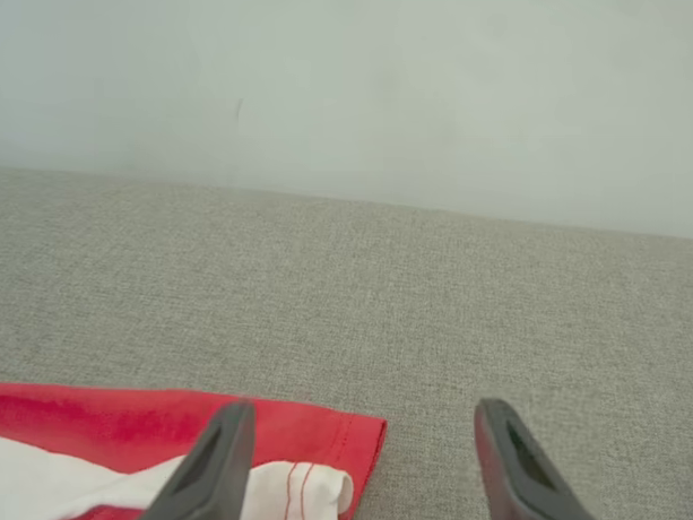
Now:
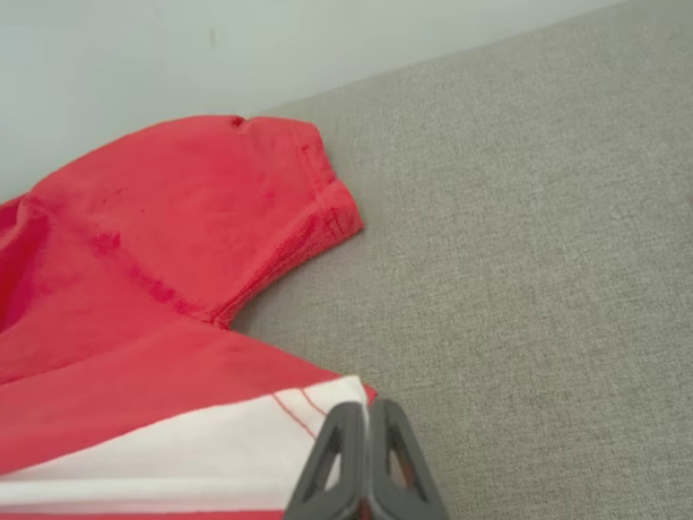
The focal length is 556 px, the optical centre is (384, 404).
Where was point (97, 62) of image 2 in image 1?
[108, 73]
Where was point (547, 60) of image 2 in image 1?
[567, 260]
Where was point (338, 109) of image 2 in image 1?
[344, 222]
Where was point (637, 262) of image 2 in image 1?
[629, 518]
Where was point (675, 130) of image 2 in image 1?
[684, 381]
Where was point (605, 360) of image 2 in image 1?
out of view
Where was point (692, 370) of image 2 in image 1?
out of view
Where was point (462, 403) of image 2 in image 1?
out of view
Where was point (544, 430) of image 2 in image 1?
out of view
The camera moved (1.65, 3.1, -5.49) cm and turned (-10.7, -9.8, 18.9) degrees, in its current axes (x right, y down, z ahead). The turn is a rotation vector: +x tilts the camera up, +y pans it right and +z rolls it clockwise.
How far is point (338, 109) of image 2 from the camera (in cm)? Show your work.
In image 1: (344, 222)
Lens distortion: small
With the camera's turn undone = (344, 222) rotated by (10.7, 9.8, -18.9) degrees = (359, 111)
Parallax in x = 359 − 338 = 21 px
Pixels from centre = 359 − 384 = -25 px
Depth = (focal length × move right − pixels from centre × move ahead) ÷ parallax = (556 × 1.65 − (-25) × (-5.49)) ÷ 21 = (917.4 − 137.25) ÷ 21 = 780.15 ÷ 21 = 37.1 cm
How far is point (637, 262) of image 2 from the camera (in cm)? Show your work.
In image 1: (629, 518)
Lens distortion: small
With the camera's turn undone = (629, 518) rotated by (10.7, 9.8, -18.9) degrees = (759, 311)
Parallax in x = 759 − 637 = 122 px
Pixels from centre = 759 − 384 = 375 px
Depth = (focal length × move right − pixels from centre × move ahead) ÷ parallax = (556 × 1.65 − 375 × (-5.49)) ÷ 122 = (917.4 − (-2058.75)) ÷ 122 = 2976.15 ÷ 122 = 24.4 cm
